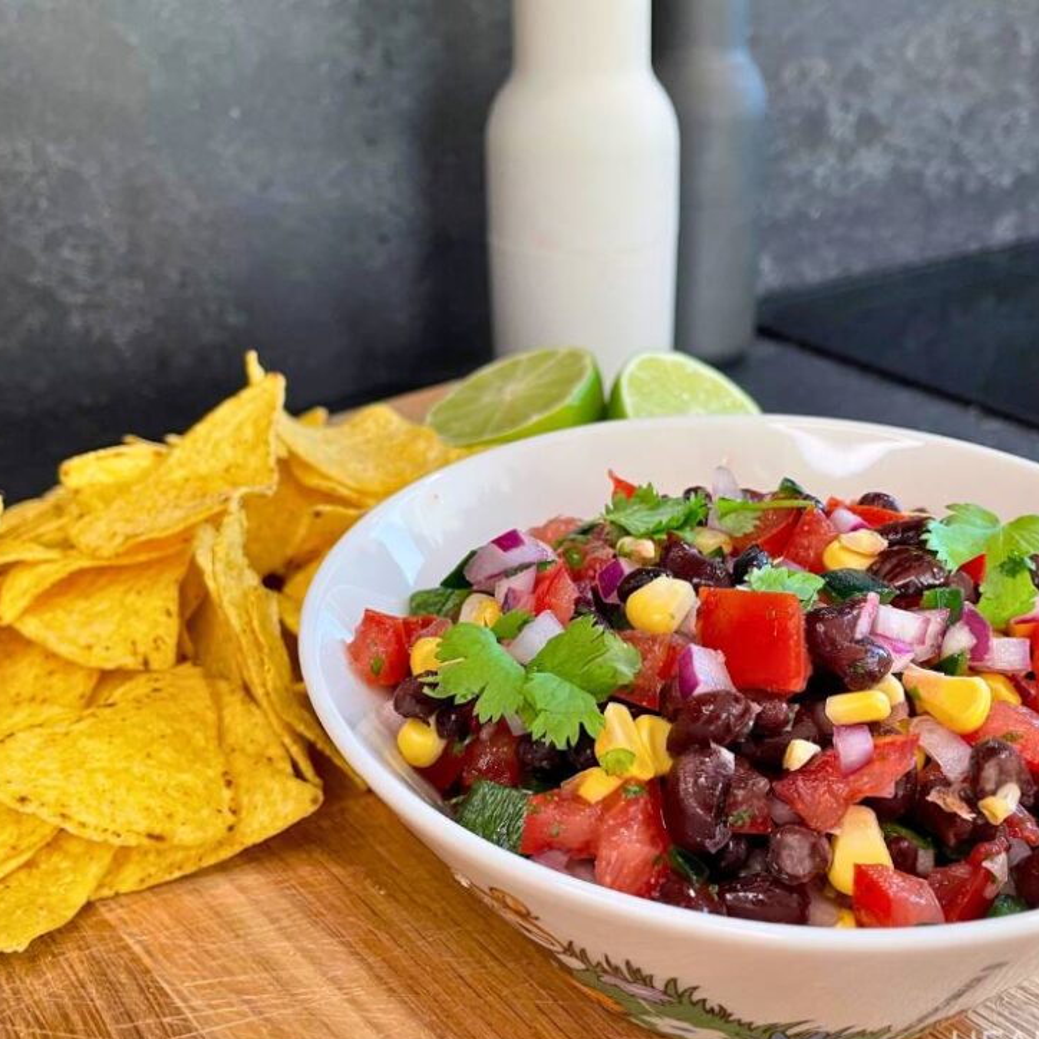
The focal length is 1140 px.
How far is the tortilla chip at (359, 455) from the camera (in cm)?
31.7
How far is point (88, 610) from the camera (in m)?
0.266
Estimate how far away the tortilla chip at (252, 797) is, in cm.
23.8
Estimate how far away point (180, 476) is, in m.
0.293
